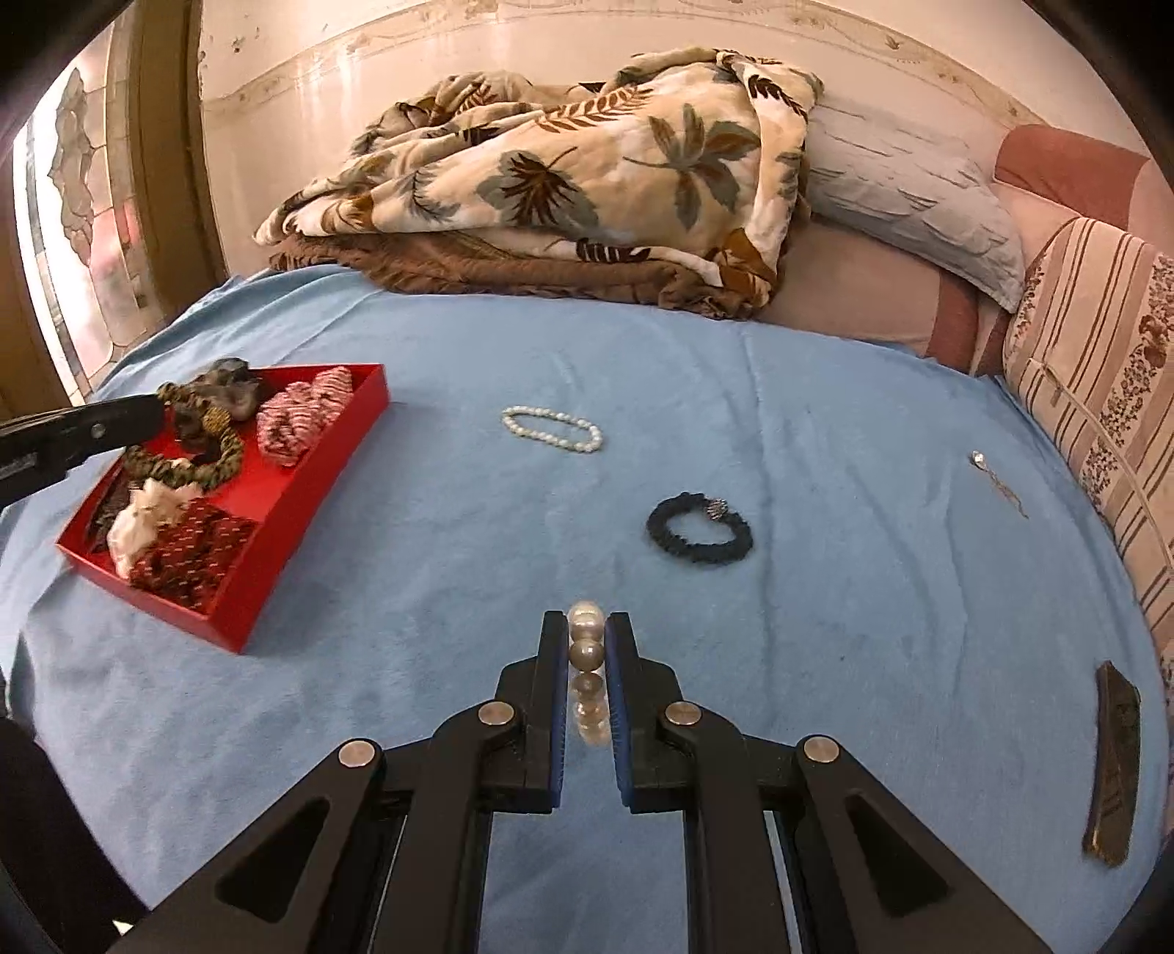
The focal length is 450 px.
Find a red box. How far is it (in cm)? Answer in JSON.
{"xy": [283, 498], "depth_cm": 21.6}
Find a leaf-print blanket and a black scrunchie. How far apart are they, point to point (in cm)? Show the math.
Leaf-print blanket: pixel (674, 164), depth ≈ 38.3 cm
Black scrunchie: pixel (679, 505), depth ≈ 26.7 cm
Offset across the image ≈ 37.9 cm
Depth offset = 38.3 - 26.7 = 11.6 cm
Distance = √(offset across the image² + depth offset²) = √(37.9² + 11.6²) = 39.6 cm
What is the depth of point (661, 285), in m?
0.492
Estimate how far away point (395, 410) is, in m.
0.335
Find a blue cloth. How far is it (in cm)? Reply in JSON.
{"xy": [894, 614], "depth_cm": 20.6}
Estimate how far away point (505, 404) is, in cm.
33.9
